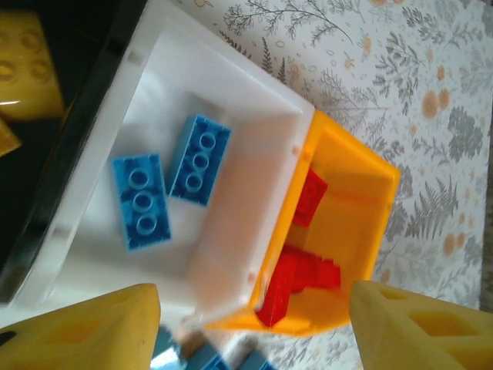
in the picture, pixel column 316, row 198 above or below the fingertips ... Above
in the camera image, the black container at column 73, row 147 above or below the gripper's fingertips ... Above
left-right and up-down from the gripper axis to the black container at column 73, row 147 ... Left by 3 inches; up by 1 inch
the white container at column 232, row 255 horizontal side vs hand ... Left
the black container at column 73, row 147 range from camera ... 5 inches
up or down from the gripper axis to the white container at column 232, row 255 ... Down
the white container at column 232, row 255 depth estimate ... 8 inches
